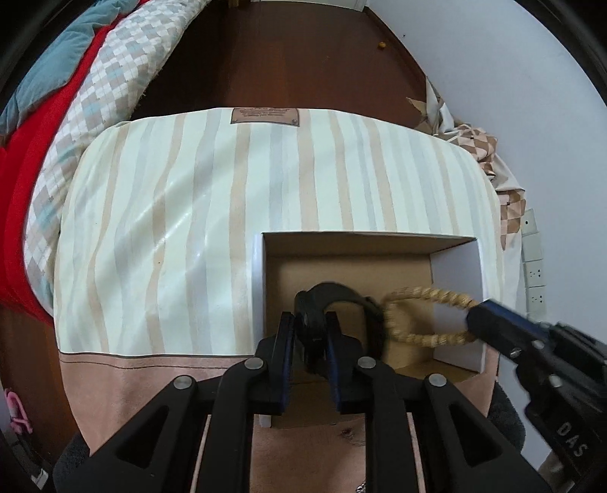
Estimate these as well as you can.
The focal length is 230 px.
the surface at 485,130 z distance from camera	61.7cm.
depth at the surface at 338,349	9.1cm.
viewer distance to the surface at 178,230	18.4cm.
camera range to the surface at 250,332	18.4cm.
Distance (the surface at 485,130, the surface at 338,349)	104.3cm.
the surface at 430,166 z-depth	24.3cm.
